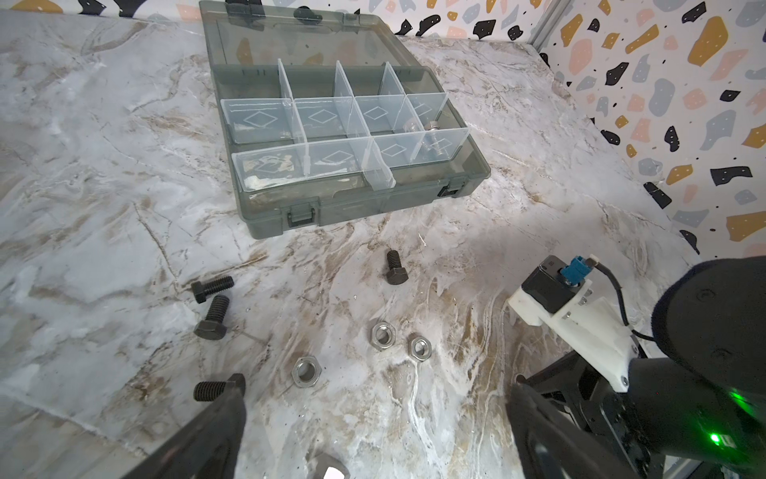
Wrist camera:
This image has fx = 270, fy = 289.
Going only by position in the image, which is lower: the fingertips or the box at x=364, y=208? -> The fingertips.
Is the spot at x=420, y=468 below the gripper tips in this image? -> Yes.
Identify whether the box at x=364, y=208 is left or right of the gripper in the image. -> Left.
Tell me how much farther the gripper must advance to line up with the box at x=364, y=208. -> 0.225 meters.
